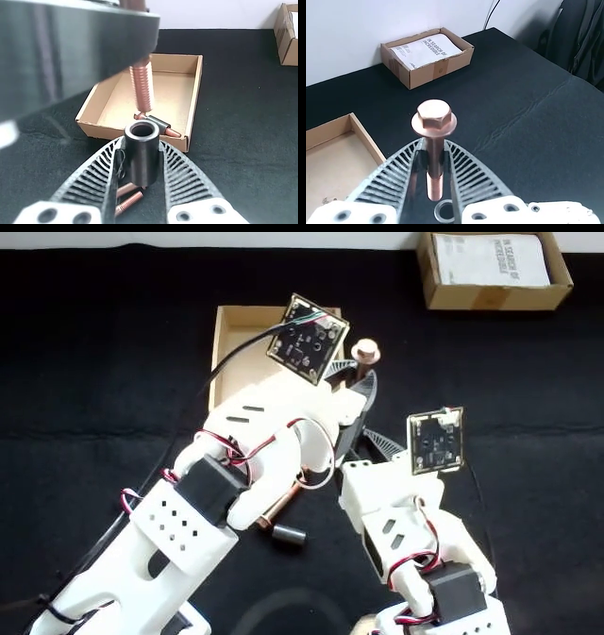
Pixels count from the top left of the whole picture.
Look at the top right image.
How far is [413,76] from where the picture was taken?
1.789 ft

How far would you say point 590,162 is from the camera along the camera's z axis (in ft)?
1.47

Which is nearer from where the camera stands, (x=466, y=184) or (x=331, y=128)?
(x=466, y=184)

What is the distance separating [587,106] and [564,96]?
2.58 inches

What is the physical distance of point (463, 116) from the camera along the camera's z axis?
51.8 cm

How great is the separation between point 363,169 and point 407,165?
31.9 cm

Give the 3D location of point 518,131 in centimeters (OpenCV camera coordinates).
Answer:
(15.1, 4.8, 49.9)

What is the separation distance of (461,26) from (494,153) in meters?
0.53

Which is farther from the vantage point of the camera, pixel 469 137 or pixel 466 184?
pixel 469 137

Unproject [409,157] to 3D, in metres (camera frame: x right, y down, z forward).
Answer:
(-0.025, 0.026, 0.115)

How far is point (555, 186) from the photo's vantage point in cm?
39.5

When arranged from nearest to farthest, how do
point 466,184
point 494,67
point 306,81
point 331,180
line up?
point 466,184 < point 331,180 < point 306,81 < point 494,67

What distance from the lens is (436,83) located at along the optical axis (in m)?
0.61

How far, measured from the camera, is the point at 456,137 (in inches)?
18.27

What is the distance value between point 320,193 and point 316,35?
14.02 inches

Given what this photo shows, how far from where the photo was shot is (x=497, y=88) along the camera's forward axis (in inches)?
24.88

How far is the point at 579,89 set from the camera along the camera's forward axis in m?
0.68

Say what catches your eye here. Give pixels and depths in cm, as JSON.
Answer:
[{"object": "copper bolt", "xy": [434, 120], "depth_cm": 10.8}]
